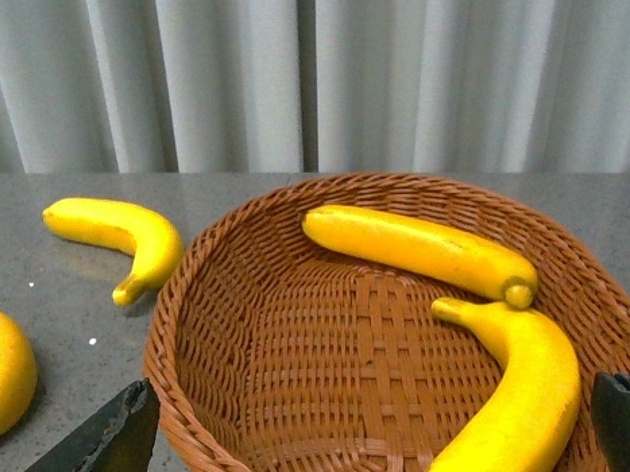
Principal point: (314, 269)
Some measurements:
- Using camera axes x right, y down, z forward, what displacement in m would take the gripper's fingertips to the yellow banana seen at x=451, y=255?
= 0.086, -0.032, 0.271
